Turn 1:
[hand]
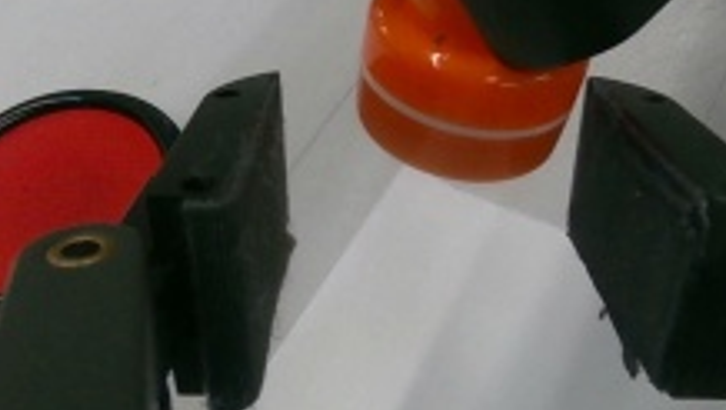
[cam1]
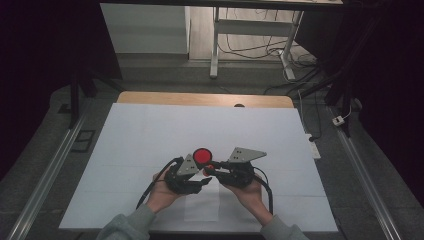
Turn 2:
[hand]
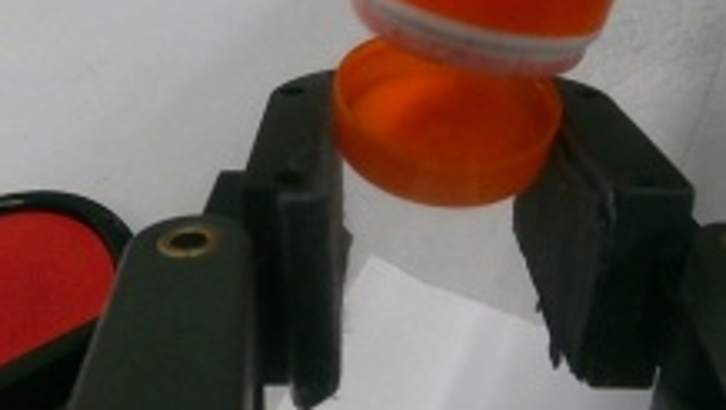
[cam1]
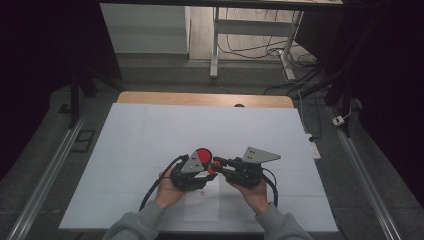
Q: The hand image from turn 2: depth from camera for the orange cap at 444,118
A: 8.9 cm, roughly.
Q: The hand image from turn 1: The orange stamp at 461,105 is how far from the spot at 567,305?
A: They're about 10.5 cm apart.
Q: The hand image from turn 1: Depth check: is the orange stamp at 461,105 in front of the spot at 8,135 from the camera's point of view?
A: Yes.
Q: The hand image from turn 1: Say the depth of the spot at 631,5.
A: I'd estimate 6.8 cm.
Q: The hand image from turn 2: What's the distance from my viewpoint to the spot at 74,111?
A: It's about 22.2 cm away.
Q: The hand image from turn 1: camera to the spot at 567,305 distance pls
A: Looks like 17.1 cm.
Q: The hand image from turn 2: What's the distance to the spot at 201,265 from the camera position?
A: Maybe 7.5 cm.
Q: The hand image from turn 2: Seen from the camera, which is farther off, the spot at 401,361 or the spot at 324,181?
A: I'd go with the spot at 401,361.
